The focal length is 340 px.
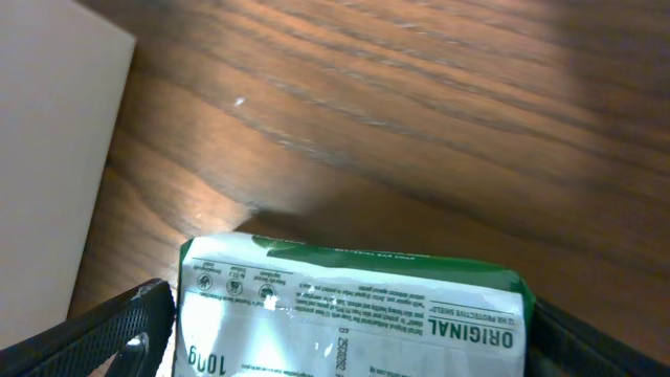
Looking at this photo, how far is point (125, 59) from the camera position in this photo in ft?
0.406

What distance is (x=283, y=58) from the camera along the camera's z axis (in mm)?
115

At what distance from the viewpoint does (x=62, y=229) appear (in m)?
0.116

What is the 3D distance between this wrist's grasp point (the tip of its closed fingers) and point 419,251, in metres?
0.032

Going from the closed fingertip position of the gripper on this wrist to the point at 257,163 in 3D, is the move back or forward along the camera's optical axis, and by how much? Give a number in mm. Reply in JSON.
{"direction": "forward", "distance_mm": 21}

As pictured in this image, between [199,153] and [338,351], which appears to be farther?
[199,153]

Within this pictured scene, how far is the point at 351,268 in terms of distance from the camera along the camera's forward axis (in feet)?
0.264

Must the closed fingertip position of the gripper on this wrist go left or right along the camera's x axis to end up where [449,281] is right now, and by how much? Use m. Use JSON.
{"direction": "right", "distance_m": 0.027}

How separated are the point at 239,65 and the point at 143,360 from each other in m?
0.093

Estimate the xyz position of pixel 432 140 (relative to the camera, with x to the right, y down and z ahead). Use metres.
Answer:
(0.031, -0.014, 0.103)

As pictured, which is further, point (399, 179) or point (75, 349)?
point (399, 179)

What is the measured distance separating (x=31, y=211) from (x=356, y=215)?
101 millimetres

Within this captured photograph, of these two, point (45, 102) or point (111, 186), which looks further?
point (111, 186)

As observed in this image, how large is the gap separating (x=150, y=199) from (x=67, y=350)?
0.070 m

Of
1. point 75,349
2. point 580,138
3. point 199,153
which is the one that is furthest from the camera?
point 199,153

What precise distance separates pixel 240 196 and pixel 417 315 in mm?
70

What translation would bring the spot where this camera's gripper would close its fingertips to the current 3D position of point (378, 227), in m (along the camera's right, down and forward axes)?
(0.015, -0.022, 0.011)

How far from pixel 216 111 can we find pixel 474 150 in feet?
0.284

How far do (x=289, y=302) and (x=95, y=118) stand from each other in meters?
0.097

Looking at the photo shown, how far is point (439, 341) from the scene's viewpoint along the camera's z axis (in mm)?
74

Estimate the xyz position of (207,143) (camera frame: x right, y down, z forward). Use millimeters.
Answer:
(-44, -15, 119)

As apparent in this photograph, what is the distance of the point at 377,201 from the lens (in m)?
0.106

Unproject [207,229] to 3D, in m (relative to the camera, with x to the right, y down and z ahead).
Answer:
(-0.043, 0.015, 0.119)

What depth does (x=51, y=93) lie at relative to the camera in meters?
0.102

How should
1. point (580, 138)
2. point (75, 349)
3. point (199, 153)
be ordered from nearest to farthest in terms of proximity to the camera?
1. point (75, 349)
2. point (580, 138)
3. point (199, 153)

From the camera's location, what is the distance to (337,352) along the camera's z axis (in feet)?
0.255

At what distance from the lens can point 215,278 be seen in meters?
0.085
